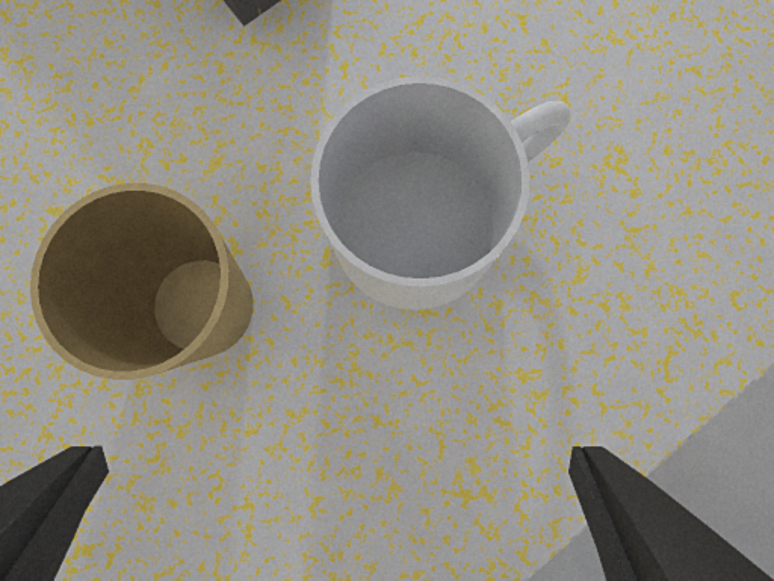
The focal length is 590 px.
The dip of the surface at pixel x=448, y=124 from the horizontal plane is 90°.
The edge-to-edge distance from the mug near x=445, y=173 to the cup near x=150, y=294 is 1.4 inches.
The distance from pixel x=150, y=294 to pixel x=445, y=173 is 6.3 inches.
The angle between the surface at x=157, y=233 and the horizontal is 82°.
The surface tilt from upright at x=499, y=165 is 0°.
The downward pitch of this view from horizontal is 81°.
